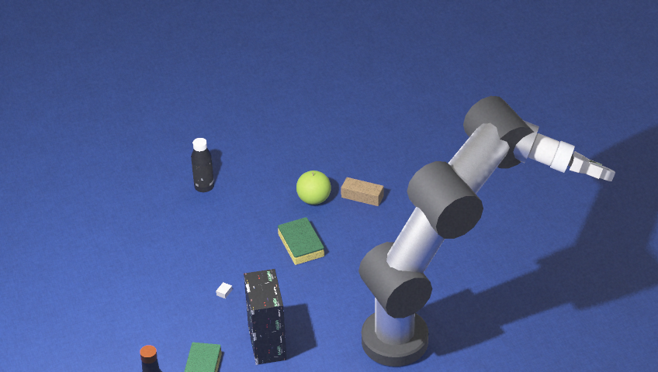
For this image, determine the depth of the bottle at pixel x=202, y=166. -> approx. 11.5 ft
Can you tell how far point x=389, y=213 is from the camera? -> approx. 11.5 ft
What's the depth to the box at pixel x=362, y=191? -> approx. 11.5 ft
Estimate, in the real 3D scene, the distance from point x=257, y=325 to the sponge at pixel x=301, y=240. -> approx. 1.1 ft
What distance is the sponge at pixel x=301, y=240 from the camera at? -> approx. 11.1 ft
How far is the box at pixel x=362, y=191 located from the bottle at pixel x=202, y=166? -> approx. 1.2 ft
Is the distance from the camera to point x=257, y=325 smaller than the distance from the camera to point x=565, y=7? -> yes
am i right that point x=373, y=129 is further from camera than point x=246, y=286 -> yes
